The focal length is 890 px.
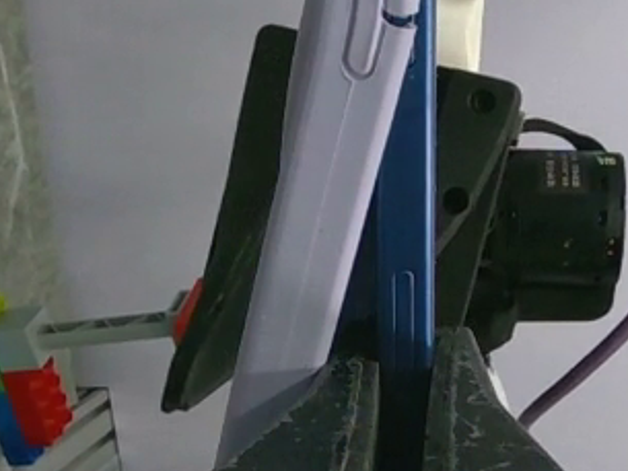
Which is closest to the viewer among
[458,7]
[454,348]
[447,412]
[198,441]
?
[447,412]

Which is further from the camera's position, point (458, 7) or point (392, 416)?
point (458, 7)

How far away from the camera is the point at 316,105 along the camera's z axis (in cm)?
11.0

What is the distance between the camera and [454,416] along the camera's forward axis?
0.10m

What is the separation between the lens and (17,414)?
25.76 inches

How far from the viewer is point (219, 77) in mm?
786

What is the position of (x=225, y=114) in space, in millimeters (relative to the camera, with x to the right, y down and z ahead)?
(-73, -105, 791)

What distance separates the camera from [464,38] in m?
0.29

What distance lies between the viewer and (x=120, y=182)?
82.6 cm

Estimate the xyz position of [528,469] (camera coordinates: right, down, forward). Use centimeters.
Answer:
(2.0, 2.2, 8.2)

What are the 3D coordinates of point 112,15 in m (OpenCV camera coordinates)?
(-0.169, -0.190, 0.798)

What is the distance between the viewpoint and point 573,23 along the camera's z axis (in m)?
0.71

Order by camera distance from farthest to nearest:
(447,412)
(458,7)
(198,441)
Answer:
(198,441)
(458,7)
(447,412)

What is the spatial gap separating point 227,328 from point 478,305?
163 millimetres

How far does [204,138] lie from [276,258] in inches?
27.39

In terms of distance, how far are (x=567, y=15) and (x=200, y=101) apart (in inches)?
12.67

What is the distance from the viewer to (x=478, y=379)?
0.11 meters

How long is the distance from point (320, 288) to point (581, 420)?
2.452 feet

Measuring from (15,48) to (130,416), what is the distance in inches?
13.84

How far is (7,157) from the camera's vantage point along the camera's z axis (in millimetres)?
749

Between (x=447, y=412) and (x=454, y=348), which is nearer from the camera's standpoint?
(x=447, y=412)

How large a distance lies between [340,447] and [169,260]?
755mm
